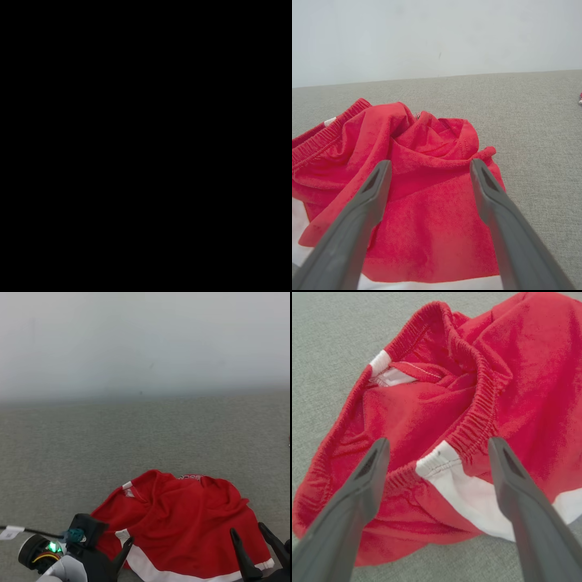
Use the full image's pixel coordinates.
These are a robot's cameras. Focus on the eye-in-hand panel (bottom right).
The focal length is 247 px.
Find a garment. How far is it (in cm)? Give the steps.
Position in the image: (543, 376)
Endpoints: (453, 312), (493, 536)
Size in the image = √((493 − 453)² + (536 − 312)²) = 228 px
True size ≈ 16.5 cm
Depth = focal length × true size ÷ size in the image = 247 × 16.5 ÷ 228 = 17.9 cm
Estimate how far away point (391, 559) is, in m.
0.148
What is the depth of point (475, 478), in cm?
16.1
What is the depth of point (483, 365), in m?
0.156
